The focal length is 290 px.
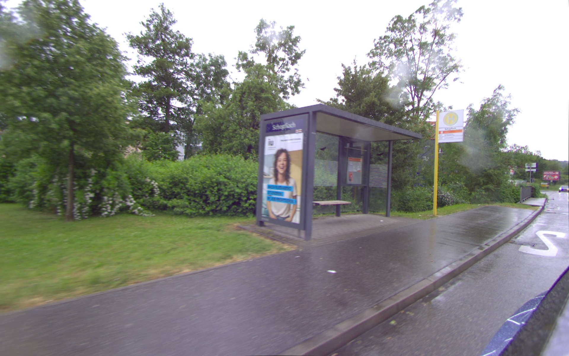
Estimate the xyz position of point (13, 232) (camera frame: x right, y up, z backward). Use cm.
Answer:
(-626, -130, -689)

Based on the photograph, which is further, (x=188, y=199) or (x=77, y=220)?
(x=188, y=199)

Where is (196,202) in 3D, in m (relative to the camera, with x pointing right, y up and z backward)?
(-3.06, -0.97, -10.63)

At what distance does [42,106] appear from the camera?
7.31 meters

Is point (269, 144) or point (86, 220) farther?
point (86, 220)

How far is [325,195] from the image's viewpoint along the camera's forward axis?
1062 cm

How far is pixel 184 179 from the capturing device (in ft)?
35.1

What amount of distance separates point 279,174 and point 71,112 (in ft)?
19.0

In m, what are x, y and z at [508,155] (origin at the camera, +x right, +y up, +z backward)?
(14.53, 1.14, -18.75)

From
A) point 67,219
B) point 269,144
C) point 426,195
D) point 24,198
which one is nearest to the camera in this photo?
point 269,144

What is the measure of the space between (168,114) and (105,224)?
828 inches

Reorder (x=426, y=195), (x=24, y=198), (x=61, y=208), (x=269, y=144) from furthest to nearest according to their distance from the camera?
1. (x=426, y=195)
2. (x=24, y=198)
3. (x=61, y=208)
4. (x=269, y=144)

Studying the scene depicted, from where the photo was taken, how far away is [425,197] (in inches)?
617

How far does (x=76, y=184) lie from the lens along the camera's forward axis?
9.09 m

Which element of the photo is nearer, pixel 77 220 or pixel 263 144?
pixel 263 144

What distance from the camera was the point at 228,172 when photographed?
427 inches

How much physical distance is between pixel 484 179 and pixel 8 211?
71.8 feet

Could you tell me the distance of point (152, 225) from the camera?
27.4ft

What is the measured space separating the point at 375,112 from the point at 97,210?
13.0m

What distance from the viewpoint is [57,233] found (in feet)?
22.8

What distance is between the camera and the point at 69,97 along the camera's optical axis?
24.6 ft

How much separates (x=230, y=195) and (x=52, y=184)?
551 cm

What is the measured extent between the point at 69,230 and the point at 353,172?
7862 mm
